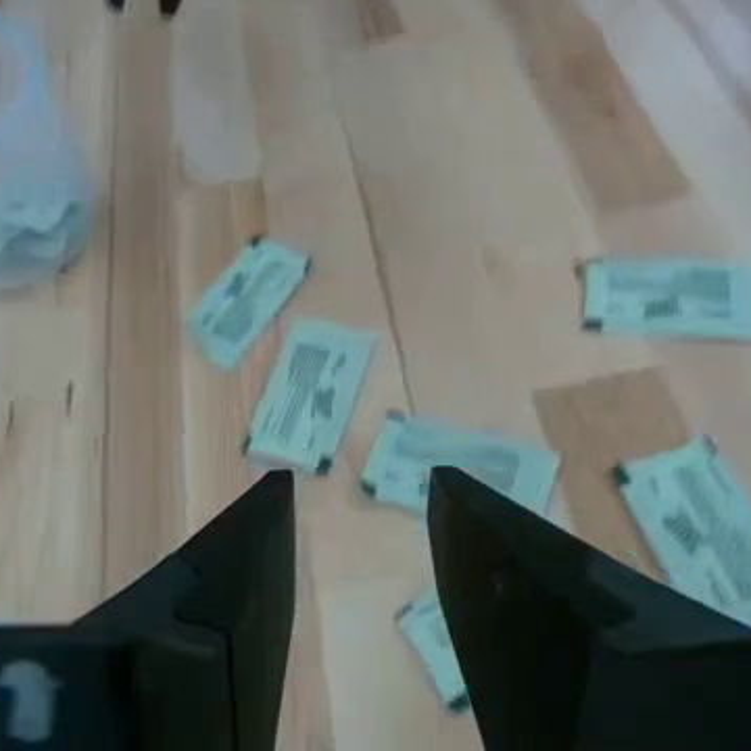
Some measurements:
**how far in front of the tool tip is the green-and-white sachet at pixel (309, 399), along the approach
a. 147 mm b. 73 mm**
a. 147 mm

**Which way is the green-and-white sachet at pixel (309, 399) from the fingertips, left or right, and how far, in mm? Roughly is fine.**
left by 9 mm

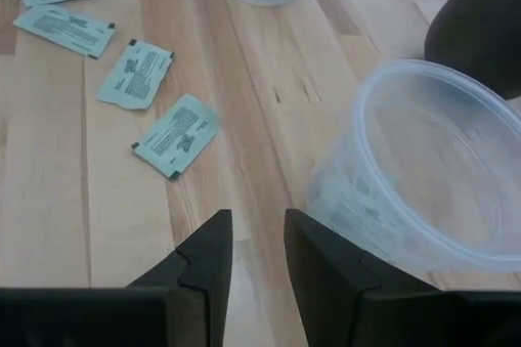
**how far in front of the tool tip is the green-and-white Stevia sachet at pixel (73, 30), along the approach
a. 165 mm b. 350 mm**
a. 165 mm

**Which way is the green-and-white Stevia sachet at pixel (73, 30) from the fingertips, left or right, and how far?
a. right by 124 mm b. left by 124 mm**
b. left by 124 mm

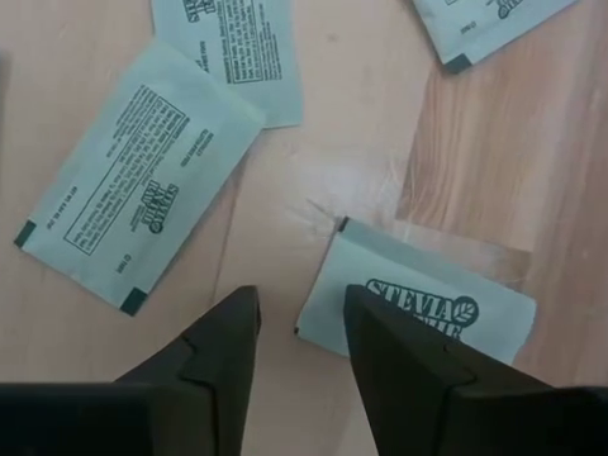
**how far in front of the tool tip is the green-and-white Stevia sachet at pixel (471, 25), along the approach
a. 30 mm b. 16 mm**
a. 30 mm

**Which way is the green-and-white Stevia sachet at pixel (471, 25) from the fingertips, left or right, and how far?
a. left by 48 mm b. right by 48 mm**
b. right by 48 mm

